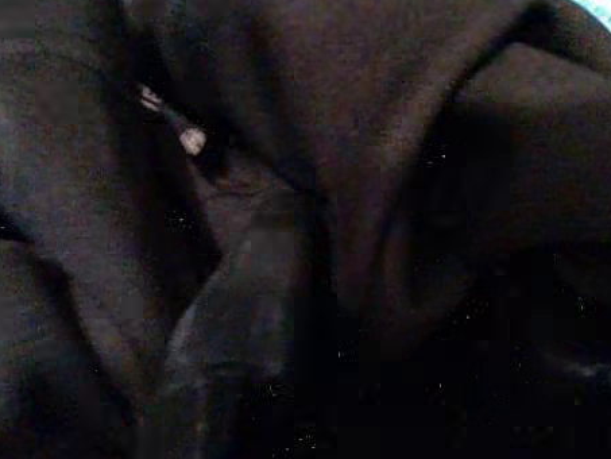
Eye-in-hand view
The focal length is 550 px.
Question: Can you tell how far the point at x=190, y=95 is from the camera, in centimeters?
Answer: 9.7

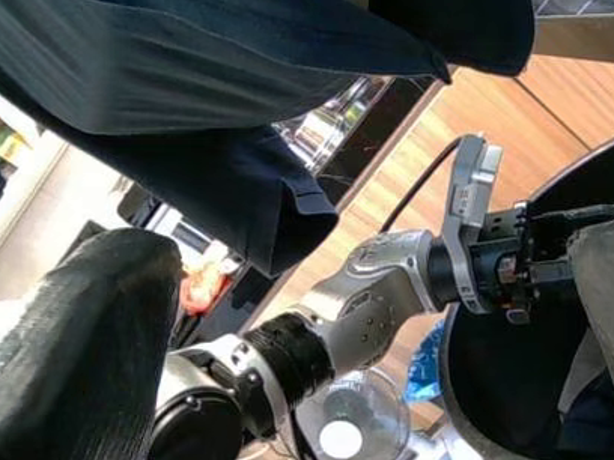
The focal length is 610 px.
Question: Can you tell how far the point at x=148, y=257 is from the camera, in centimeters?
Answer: 8.8

